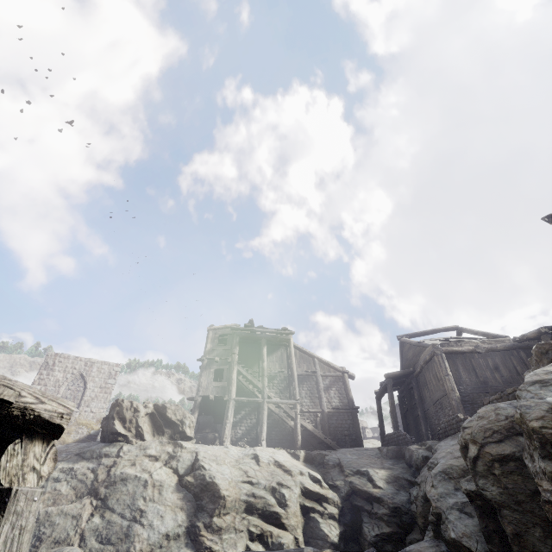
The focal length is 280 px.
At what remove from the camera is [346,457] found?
15578 mm

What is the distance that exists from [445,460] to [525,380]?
6757 millimetres

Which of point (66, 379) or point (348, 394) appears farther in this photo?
point (66, 379)

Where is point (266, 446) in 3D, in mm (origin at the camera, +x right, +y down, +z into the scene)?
(-705, 12112, 19625)

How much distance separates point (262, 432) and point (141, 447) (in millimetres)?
7849

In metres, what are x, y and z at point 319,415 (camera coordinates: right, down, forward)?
(3.08, 9.84, 19.50)

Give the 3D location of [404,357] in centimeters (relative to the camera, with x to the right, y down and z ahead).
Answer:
(1099, 700, 2369)

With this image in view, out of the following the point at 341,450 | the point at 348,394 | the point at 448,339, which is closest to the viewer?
the point at 341,450

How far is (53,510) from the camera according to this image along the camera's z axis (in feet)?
34.4

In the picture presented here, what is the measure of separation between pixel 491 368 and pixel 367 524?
11607 millimetres

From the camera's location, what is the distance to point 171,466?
12102 mm

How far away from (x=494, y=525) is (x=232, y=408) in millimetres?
15093

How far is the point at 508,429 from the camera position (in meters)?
6.68

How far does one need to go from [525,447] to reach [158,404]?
14910mm

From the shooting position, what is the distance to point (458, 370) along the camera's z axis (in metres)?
17.1

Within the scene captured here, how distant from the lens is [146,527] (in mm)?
10008

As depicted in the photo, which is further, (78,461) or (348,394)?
(348,394)

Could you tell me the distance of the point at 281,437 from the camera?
65.9 ft

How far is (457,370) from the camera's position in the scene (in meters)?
17.1

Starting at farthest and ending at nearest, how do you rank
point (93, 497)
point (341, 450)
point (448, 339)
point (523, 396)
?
1. point (448, 339)
2. point (341, 450)
3. point (93, 497)
4. point (523, 396)

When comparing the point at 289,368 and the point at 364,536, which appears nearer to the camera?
the point at 364,536

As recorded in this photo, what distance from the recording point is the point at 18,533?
9.32 feet

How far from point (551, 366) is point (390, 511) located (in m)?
10.6
